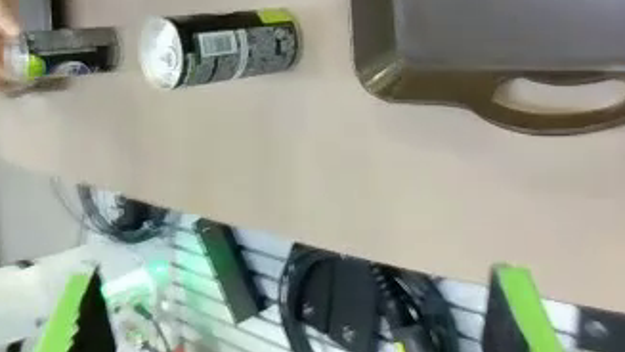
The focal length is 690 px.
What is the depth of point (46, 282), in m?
0.958
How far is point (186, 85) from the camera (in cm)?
47.9
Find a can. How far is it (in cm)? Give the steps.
Pixel: (234, 46)
Opposite edges: (139, 55), (298, 43)
Apparent size = √((298 − 139)² + (55 − 43)²) = 159 px
Real size ≈ 12.2 cm
Distance = focal length × real size / apparent size = 690 × 12.2 / 159 = 52.9 cm
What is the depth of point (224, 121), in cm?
62.1
